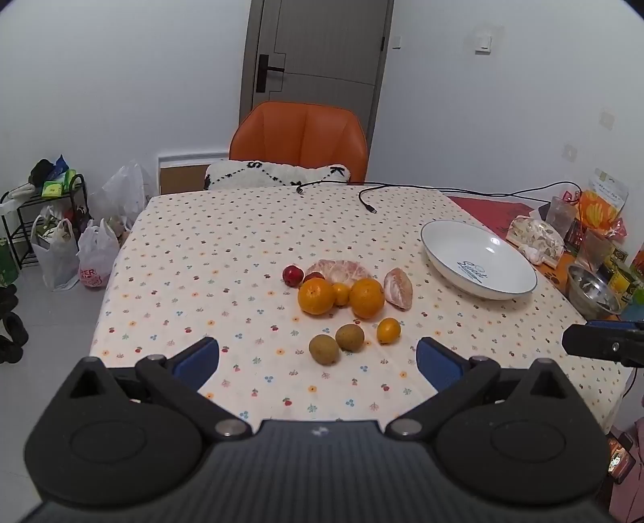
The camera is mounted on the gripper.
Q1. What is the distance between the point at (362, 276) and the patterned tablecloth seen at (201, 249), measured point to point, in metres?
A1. Straight line: 0.222 m.

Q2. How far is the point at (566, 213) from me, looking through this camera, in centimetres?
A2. 51.7 cm, roughly.

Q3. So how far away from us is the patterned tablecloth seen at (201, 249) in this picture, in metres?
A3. Close to 0.397 m.

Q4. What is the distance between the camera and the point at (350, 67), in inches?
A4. Looks like 60.5 in.

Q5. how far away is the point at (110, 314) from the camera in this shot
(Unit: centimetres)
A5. The camera is 27.0 cm from the point at (110, 314).

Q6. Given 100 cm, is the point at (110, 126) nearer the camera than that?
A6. nope

